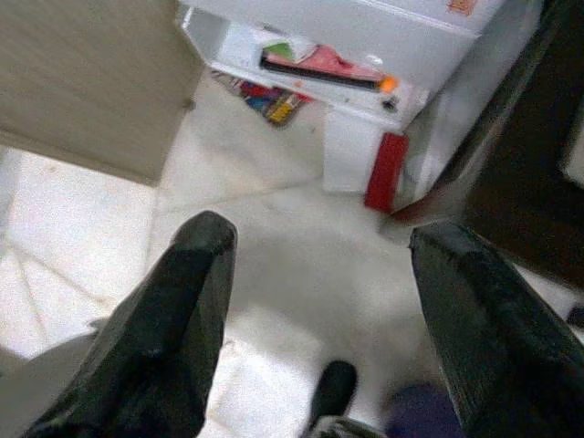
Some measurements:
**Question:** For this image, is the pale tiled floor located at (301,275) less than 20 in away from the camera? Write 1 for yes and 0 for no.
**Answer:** 0

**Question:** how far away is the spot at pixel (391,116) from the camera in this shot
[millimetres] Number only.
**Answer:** 601

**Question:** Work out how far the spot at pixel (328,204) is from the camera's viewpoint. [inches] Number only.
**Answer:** 26.5

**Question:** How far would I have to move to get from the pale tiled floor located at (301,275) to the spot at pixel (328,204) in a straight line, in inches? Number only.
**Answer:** 5.4

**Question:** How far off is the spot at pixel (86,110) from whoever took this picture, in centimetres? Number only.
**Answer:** 48.3

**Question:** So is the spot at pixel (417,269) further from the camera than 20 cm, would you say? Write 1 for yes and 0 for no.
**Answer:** 0

